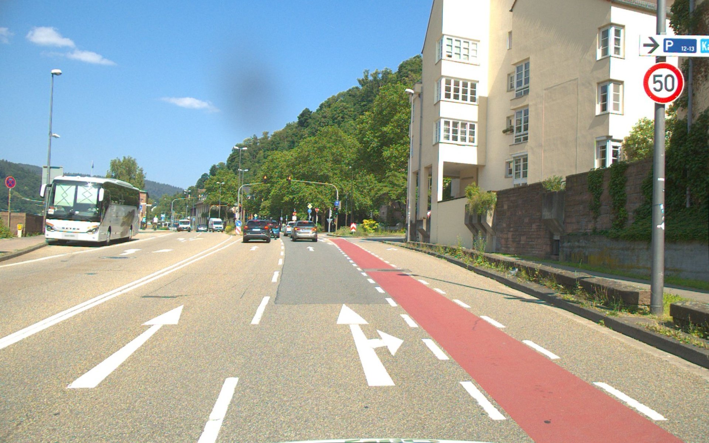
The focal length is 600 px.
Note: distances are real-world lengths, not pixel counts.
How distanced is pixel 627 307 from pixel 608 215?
11.4m

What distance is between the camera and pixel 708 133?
15.6 meters

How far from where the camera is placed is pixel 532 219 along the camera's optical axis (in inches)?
1006

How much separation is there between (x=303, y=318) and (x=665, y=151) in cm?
1237

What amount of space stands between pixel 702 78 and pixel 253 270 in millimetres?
13505

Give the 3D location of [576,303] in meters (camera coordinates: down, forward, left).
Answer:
(1.42, 10.40, -3.77)

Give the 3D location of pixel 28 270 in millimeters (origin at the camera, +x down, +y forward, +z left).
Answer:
(1456, 17316, 9639)

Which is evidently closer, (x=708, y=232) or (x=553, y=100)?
(x=708, y=232)

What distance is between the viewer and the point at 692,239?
47.6ft

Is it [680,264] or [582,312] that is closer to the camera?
[582,312]

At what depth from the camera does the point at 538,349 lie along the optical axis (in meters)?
7.10

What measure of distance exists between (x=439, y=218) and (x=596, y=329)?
100 ft

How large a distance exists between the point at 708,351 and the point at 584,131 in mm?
26309

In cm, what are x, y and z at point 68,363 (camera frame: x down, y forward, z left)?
(146, 628, 307)

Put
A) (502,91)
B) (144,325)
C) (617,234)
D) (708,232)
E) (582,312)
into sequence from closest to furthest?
(144,325)
(582,312)
(708,232)
(617,234)
(502,91)

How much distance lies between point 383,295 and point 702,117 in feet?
33.2

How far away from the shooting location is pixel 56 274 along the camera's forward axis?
53.1 feet

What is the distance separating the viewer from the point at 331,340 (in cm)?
753

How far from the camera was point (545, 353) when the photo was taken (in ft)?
22.9

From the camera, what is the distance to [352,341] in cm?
751

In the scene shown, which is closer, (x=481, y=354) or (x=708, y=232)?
(x=481, y=354)

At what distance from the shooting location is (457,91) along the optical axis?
43868mm

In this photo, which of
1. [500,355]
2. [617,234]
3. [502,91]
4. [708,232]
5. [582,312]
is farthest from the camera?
[502,91]
